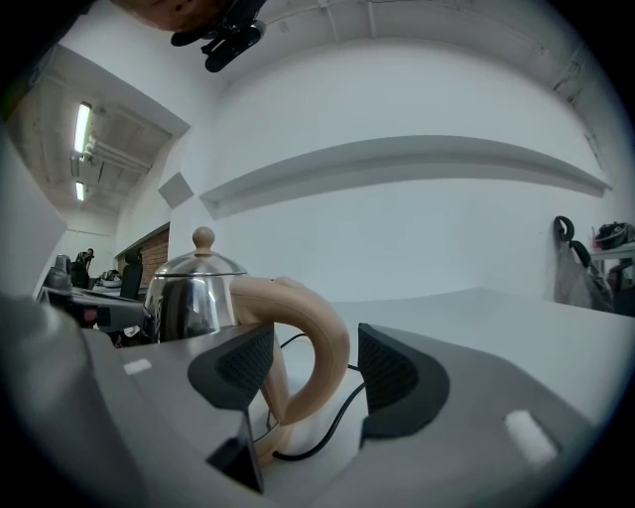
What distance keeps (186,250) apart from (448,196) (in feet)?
5.30

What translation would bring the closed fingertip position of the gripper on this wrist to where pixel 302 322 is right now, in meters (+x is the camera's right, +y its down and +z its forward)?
(-0.004, 0.002, 0.002)

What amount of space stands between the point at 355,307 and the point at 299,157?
807 millimetres

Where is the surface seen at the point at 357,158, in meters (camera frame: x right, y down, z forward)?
(0.223, -0.502, 0.717)

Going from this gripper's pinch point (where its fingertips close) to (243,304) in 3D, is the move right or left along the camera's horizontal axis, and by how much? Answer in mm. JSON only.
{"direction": "left", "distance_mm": 45}

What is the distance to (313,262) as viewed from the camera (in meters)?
0.79

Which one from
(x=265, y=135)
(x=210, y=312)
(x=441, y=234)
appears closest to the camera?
(x=210, y=312)

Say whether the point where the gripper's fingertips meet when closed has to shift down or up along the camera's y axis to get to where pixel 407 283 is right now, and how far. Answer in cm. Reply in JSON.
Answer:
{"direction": "down", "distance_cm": 10.1}

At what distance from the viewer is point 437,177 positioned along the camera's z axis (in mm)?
624

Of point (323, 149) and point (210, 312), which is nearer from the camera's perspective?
point (210, 312)

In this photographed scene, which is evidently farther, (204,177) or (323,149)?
(204,177)

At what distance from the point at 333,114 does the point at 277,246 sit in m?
0.81

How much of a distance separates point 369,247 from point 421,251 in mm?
258

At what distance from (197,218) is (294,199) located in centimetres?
71.4

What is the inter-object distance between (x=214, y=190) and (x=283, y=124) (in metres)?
0.61

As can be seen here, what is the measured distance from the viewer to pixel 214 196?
0.95 metres

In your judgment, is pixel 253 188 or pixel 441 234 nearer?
pixel 441 234

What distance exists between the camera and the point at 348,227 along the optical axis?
2.457 ft

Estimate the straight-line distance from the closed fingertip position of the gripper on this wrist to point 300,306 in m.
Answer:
0.01

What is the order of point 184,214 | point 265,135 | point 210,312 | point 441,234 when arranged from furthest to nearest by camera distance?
1. point 184,214
2. point 265,135
3. point 441,234
4. point 210,312

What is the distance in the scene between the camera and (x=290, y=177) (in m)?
0.85

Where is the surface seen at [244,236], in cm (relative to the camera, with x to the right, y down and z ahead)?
(-47.0, -9.8, 93.0)

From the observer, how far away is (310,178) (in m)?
0.82

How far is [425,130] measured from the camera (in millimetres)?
508

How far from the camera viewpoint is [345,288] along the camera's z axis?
0.74 meters

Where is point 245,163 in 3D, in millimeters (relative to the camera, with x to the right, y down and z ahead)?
(-423, -530, 778)

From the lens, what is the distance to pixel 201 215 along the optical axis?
923 millimetres
